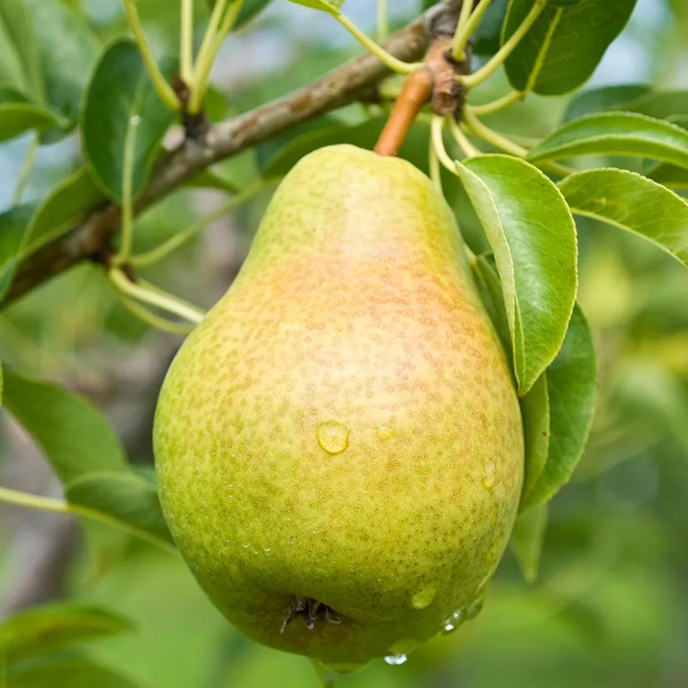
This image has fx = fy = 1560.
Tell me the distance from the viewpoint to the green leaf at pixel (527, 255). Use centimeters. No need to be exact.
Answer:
27 centimeters
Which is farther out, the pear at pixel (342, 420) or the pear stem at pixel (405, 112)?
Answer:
The pear stem
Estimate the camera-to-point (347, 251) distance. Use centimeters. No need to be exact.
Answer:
29 centimeters
